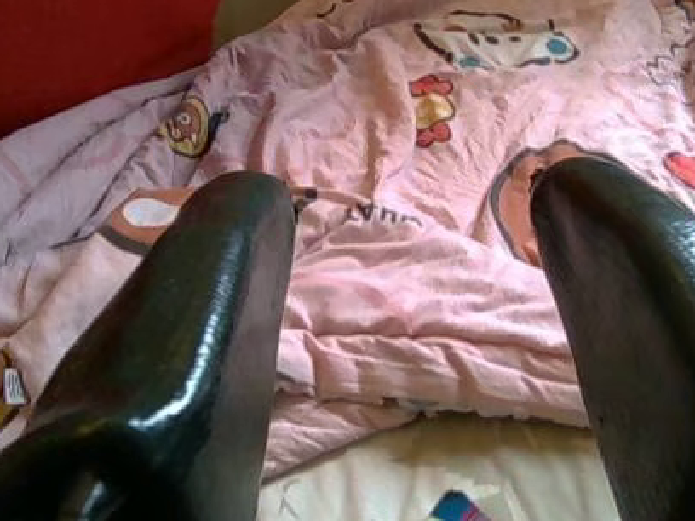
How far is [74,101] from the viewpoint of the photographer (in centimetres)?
68.8

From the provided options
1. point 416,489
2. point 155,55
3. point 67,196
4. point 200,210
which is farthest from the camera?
point 155,55

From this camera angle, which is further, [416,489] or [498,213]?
[498,213]

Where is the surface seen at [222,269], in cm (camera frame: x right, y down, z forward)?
(-1.2, 0.1, 6.9)

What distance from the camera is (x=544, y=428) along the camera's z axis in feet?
1.581

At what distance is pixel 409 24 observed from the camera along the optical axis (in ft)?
2.939

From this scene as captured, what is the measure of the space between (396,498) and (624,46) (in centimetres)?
69.4

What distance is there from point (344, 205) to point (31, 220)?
0.810 ft

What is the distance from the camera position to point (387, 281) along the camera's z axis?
0.524m

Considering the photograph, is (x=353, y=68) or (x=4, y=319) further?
(x=353, y=68)

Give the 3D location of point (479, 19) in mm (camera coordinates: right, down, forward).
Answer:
(182, -333, 916)

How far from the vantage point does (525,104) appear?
774 mm

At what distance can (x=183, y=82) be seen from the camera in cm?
79.1

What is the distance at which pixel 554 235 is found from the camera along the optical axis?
0.307 ft

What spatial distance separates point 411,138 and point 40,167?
1.151 feet

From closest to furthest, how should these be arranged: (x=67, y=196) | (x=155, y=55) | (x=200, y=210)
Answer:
(x=200, y=210) < (x=67, y=196) < (x=155, y=55)

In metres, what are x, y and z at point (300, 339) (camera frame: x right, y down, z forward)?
(-0.031, 0.054, 0.481)

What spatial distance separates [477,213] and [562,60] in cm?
33.9

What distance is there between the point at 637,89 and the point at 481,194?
308 mm

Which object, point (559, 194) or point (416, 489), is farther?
point (416, 489)

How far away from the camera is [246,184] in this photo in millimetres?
89

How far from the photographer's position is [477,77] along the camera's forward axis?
811 mm

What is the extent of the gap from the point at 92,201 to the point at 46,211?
3.9 cm
